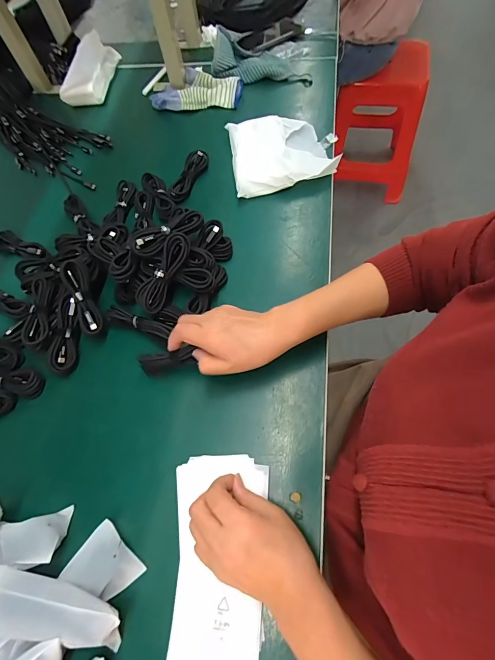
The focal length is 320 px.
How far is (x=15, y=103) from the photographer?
0.678 metres

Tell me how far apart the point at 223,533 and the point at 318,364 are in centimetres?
21.6

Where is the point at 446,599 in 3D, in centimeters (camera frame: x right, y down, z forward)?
(10.7, 14.5, 17.4)

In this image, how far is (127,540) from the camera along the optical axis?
0.349 m

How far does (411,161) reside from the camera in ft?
5.106

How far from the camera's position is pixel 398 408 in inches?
9.54

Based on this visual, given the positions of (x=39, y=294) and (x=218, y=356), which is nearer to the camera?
(x=218, y=356)

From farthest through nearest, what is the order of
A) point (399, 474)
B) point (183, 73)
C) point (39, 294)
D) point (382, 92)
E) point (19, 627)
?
point (382, 92) → point (183, 73) → point (39, 294) → point (19, 627) → point (399, 474)

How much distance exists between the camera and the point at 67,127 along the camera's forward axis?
26.04 inches

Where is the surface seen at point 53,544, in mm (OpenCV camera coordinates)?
(-198, 219, 331)

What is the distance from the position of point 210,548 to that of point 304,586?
8.3 centimetres

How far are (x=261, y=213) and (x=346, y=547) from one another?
46.5 cm

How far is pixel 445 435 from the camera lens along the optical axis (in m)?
0.211

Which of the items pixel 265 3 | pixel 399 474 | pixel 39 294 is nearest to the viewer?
pixel 399 474

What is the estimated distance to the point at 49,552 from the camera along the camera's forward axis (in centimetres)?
32.6

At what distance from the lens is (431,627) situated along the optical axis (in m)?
0.178

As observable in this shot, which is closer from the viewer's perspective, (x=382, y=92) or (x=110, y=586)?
(x=110, y=586)

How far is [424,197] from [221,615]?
1.830 meters

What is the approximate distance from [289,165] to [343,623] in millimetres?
580

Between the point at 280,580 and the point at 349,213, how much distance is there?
151.0 cm

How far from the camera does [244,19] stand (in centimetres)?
80.2

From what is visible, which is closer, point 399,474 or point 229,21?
point 399,474

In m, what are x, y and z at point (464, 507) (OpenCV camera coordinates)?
(0.123, 0.101, 0.184)
